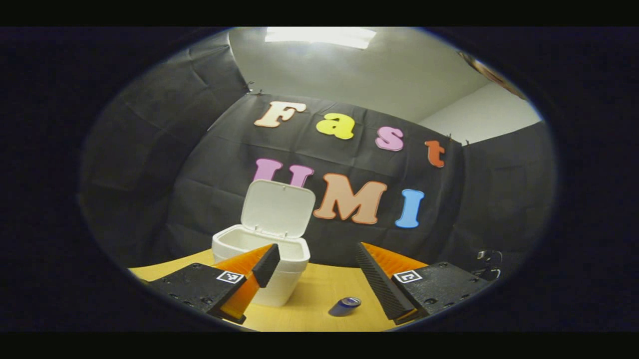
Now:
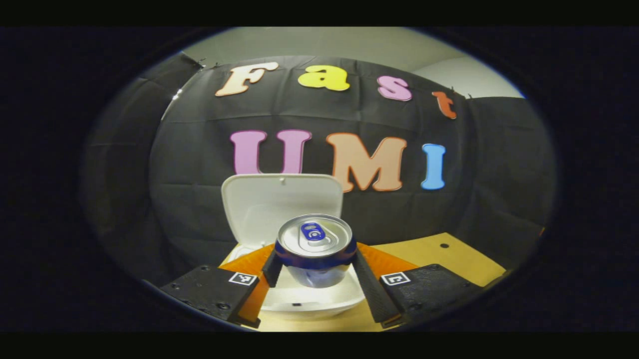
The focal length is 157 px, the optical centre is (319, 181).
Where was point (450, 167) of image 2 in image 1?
[426, 210]
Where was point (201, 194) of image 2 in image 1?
[218, 196]
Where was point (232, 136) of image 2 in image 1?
[258, 161]
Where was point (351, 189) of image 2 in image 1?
[333, 217]
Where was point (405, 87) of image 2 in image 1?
[400, 137]
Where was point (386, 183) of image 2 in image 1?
[363, 217]
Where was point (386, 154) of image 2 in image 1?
[367, 194]
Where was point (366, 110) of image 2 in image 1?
[360, 157]
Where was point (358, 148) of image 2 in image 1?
[345, 187]
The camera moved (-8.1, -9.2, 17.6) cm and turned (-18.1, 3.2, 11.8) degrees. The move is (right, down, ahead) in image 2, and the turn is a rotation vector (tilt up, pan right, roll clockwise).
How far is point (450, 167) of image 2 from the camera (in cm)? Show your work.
In image 1: (426, 210)
Lens distortion: too large to triangulate
Depth ≈ 59.9 cm
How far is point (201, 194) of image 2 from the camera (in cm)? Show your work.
In image 1: (218, 196)
Lens distortion: too large to triangulate
Depth ≈ 54.1 cm
